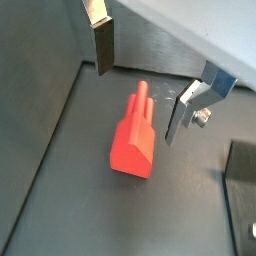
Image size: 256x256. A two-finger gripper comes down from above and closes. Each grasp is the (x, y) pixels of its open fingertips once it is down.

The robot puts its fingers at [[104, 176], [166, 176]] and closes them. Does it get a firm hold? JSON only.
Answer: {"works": false, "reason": "slips"}

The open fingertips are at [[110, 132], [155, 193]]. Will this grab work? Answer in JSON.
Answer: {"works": false, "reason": "slips"}

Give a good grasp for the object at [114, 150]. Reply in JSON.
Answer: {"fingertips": [[106, 141], [161, 155]]}

